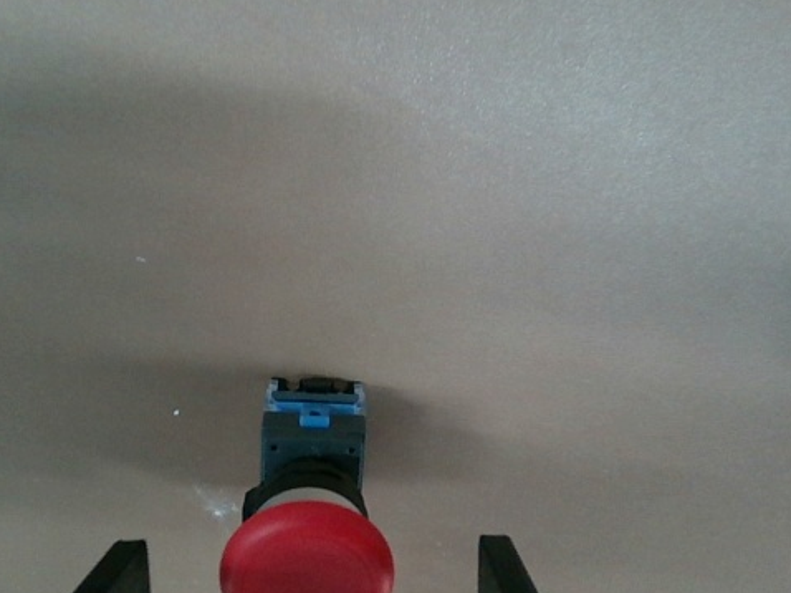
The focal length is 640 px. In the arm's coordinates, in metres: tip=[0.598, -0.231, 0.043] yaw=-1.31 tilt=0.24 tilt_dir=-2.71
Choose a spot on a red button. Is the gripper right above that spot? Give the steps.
Red button: at (308, 580)
Going straight down, the gripper lands at: (315, 559)
Offset right in the picture ~ -0.001 m
Offset up in the picture ~ 0.014 m, ignoring height (the point only appears below the landing spot because of the viewpoint)
Picture right, in the arm's axes = (cos(yaw), sin(yaw)) = (cos(-1.31), sin(-1.31)) = (0.258, -0.966)
Picture up, in the arm's axes = (-sin(yaw), cos(yaw)) = (0.966, 0.258)
Move = offset right * picture right + offset up * picture up = -0.001 * (0.258, -0.966) + 0.014 * (0.966, 0.258) = (0.013, 0.005) m
New position = tip + move = (0.598, -0.231) + (0.013, 0.005) = (0.611, -0.226) m
Length of the move = sqrt(0.013**2 + 0.005**2) = 0.014 m
Lined up (within 0.02 m)? 0.014 < 0.02, so yes
